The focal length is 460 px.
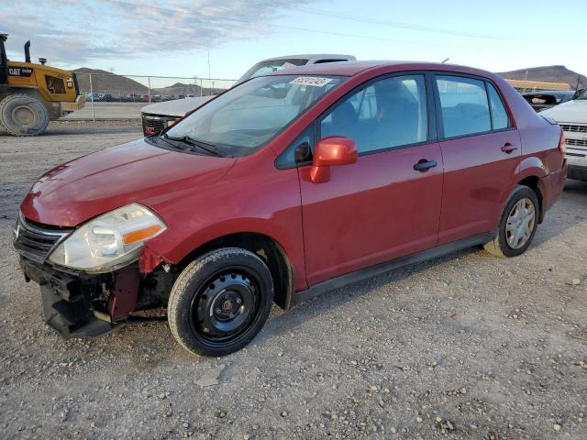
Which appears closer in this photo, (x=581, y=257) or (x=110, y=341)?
(x=110, y=341)

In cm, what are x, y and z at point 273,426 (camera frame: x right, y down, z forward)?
(-10, 102, 228)

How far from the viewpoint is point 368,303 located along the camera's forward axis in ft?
11.6

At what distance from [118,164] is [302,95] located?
1303 millimetres

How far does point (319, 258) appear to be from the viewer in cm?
304

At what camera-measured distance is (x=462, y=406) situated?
2438 millimetres

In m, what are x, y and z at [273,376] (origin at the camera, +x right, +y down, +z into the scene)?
(-0.11, 0.90, 2.67)

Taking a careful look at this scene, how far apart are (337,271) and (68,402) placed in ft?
5.77

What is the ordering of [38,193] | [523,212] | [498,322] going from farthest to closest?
1. [523,212]
2. [498,322]
3. [38,193]

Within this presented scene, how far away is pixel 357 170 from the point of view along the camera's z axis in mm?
3064

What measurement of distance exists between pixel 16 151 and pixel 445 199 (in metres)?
9.91

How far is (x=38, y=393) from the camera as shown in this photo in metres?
2.46

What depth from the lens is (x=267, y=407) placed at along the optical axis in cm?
242

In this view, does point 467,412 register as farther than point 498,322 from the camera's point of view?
No

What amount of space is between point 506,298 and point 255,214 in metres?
2.27

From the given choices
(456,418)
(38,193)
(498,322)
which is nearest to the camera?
(456,418)

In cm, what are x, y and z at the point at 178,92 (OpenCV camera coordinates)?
(-625, -695, 2517)

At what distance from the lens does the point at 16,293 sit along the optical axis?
3.52 metres

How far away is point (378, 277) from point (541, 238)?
2362 millimetres

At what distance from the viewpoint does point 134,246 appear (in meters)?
2.43

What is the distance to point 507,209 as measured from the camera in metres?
4.23

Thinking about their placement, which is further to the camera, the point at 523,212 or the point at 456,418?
the point at 523,212

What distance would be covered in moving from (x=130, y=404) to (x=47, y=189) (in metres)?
1.38
